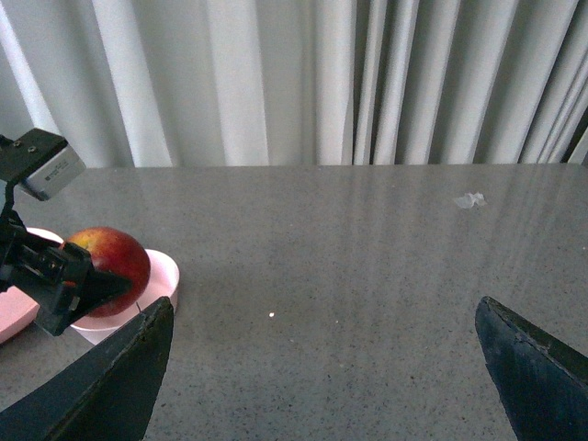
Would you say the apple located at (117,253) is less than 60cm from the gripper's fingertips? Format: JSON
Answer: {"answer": true}
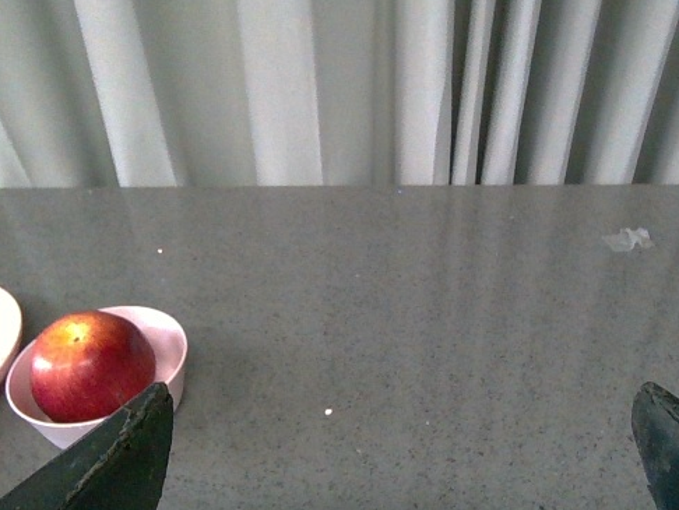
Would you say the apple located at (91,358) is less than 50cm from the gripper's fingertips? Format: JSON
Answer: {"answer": true}
